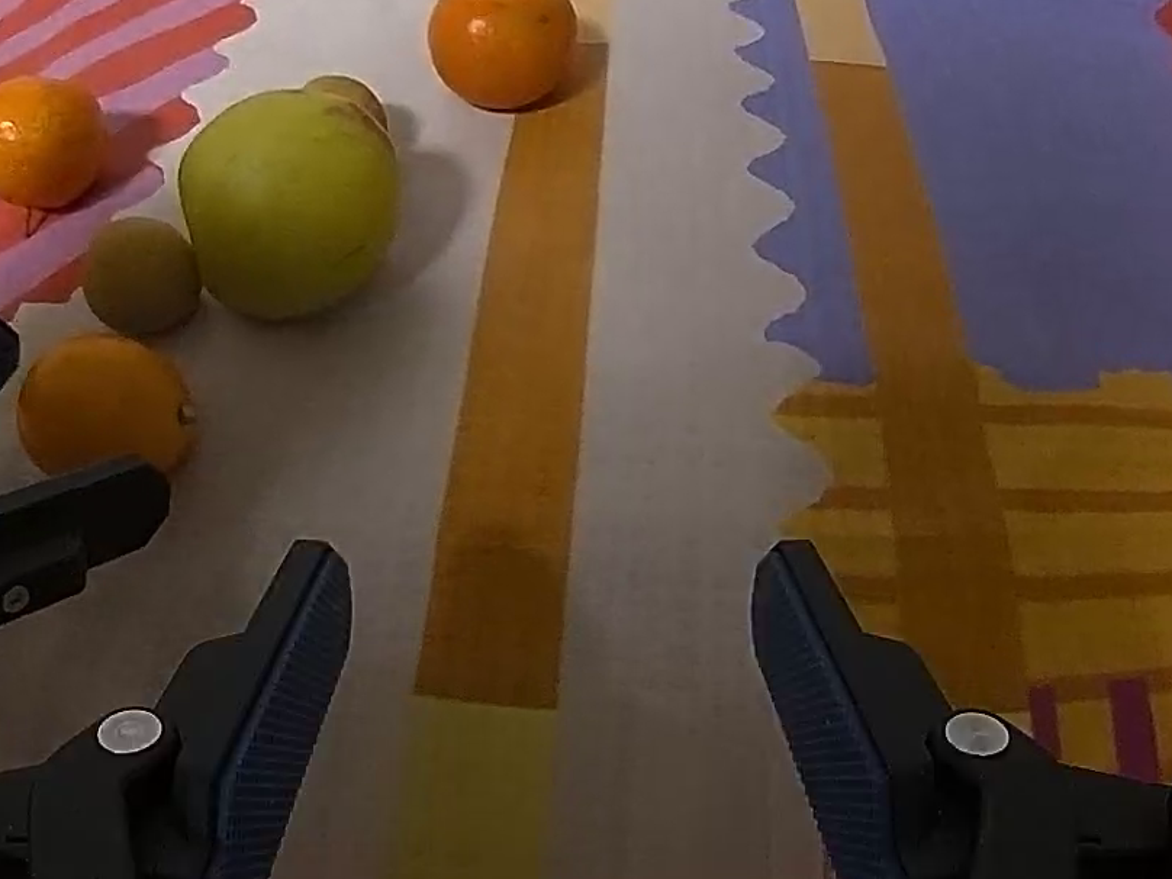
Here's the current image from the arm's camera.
Edge to edge, the large yellow-green fruit at x=292, y=182 spans 0.046 metres.
The depth of the large yellow-green fruit at x=292, y=182 is 0.170 metres.
